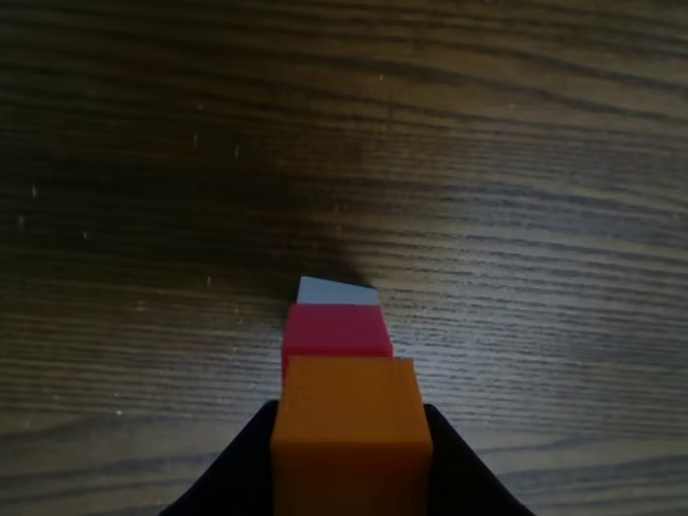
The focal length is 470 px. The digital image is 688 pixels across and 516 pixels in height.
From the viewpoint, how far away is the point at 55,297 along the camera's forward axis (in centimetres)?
15.3

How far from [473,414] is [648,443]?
0.071 meters

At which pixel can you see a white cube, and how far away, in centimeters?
(336, 293), 15.3 centimeters

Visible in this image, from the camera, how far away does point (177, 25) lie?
13.5cm

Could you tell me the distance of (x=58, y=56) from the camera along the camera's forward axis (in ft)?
0.445

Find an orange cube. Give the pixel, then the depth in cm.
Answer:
(351,430), 7.8 cm

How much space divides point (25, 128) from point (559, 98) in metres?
0.165

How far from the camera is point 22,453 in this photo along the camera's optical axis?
6.55 inches

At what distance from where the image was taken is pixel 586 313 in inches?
6.39

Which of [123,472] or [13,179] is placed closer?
[13,179]

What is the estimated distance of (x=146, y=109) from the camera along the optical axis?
0.140 metres

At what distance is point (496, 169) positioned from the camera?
0.149 meters

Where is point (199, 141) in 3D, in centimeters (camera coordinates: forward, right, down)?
(14.3, -4.4, -3.6)

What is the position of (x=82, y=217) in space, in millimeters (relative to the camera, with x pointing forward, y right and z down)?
(147, -83, -13)

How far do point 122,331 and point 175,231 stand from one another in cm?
4.0

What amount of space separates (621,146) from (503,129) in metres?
0.039

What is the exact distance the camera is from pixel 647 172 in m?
0.151

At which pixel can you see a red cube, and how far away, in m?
[336, 333], 0.116 m

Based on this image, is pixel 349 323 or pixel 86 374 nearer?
pixel 349 323

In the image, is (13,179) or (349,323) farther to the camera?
(13,179)
